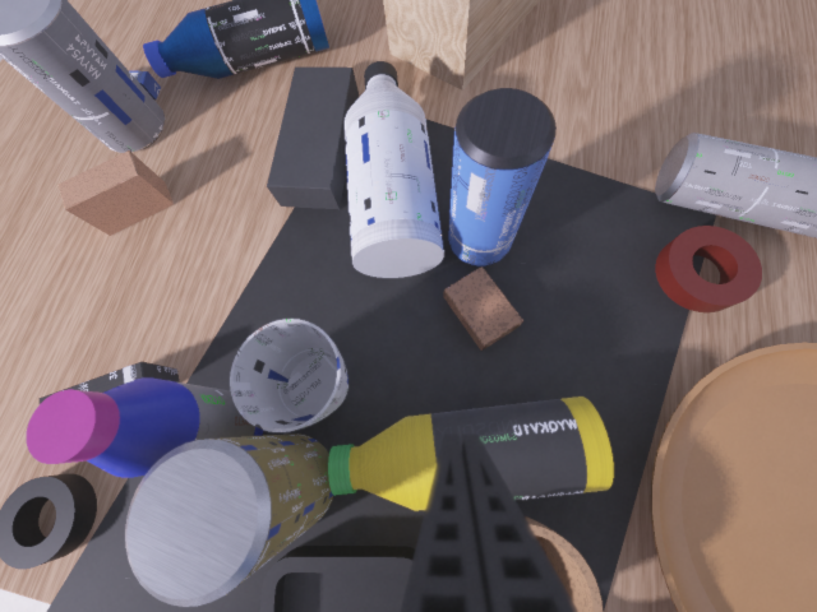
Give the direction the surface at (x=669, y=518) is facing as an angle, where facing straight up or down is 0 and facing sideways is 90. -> 24 deg
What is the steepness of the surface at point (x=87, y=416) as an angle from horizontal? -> 0 deg
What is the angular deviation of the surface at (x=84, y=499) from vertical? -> 0 deg
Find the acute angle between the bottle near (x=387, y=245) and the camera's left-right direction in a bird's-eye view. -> 85 deg
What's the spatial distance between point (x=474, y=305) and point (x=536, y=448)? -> 11 cm
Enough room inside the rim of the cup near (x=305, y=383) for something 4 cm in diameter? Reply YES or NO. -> YES
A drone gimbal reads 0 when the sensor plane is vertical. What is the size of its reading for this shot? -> 72 deg
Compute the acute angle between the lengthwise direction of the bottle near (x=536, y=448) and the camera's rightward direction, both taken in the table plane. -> 6 deg
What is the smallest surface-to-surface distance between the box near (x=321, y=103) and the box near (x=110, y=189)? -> 11 cm
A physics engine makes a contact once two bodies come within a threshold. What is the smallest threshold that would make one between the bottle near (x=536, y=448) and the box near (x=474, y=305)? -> 4 cm
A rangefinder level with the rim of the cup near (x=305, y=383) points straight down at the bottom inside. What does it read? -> 7 cm
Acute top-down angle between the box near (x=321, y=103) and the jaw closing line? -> 85 deg
